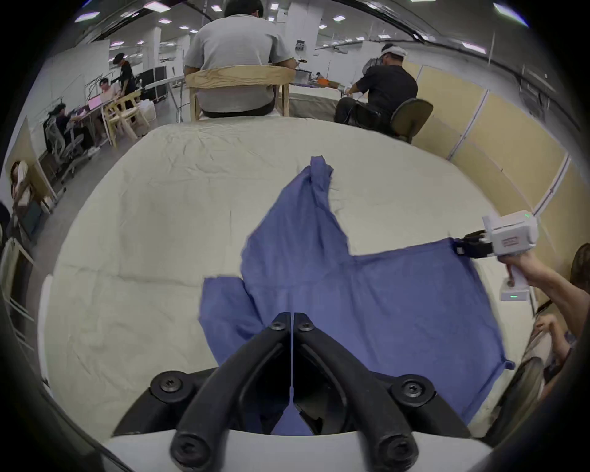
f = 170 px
**How far into the scene is the spot at pixel (254, 109), counting from the camera?
Options: 33.2 centimetres | 65.8 centimetres | 8.4 centimetres | 16.7 centimetres**
65.8 centimetres

**Could you estimate how far the spot at pixel (190, 279) is from the camera?
Options: 20.4 centimetres | 39.6 centimetres**
20.4 centimetres

**camera-to-spot at pixel (332, 199) minus camera-to-spot at pixel (143, 239)?
Options: 11.5 centimetres | 6.7 centimetres | 19.8 centimetres**
11.5 centimetres

**Looking at this photo, would you say the spot at pixel (424, 295) is nearer to the camera than the spot at pixel (184, 355)?
Options: No | Yes**
No

**depth of the spot at pixel (415, 141)
Options: 299.2 centimetres | 158.0 centimetres | 566.6 centimetres | 83.5 centimetres**
158.0 centimetres

**What's the length of the vector from the spot at pixel (254, 109) to the spot at pixel (332, 199)?
Options: 40.8 centimetres | 66.3 centimetres | 25.1 centimetres**
66.3 centimetres

